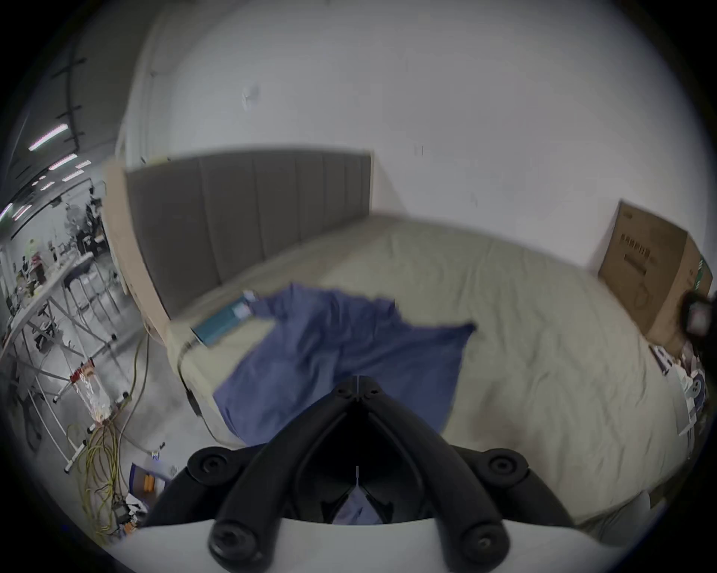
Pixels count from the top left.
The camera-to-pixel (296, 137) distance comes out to 120 cm.
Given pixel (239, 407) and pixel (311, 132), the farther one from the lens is pixel (311, 132).
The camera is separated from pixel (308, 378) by 26 cm.
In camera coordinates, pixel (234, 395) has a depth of 24 cm.
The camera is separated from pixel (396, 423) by 7 cm.
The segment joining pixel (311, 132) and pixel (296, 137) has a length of 13 cm.
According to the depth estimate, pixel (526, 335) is 35 cm from the camera.
